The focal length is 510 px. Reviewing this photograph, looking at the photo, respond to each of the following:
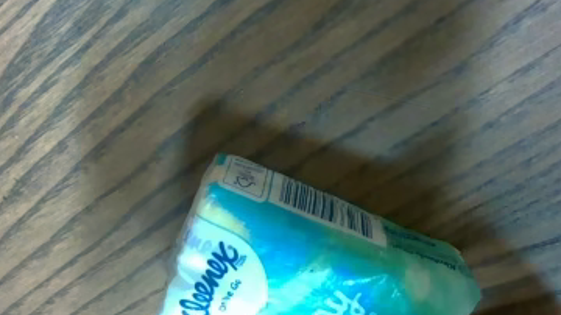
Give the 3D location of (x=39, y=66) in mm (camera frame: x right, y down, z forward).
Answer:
(-69, -26, 138)

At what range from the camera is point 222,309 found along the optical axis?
132mm

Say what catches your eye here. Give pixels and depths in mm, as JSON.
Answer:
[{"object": "tissue pack", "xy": [309, 297], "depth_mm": 128}]

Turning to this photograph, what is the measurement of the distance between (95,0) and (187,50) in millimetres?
28

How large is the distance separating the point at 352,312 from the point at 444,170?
4.6 cm

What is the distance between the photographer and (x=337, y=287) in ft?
0.418

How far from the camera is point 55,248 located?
161 millimetres

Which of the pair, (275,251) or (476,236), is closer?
(275,251)

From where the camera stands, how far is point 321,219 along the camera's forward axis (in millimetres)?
129

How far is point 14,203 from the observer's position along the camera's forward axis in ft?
0.510

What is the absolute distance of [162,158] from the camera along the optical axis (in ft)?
0.481

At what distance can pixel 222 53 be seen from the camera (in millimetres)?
135

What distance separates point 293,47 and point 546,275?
3.87 inches

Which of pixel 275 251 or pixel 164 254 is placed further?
pixel 164 254

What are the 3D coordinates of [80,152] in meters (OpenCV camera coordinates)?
(-0.061, -0.002, 0.148)

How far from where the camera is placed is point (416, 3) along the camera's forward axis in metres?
0.128

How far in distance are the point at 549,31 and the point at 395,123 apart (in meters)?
0.042
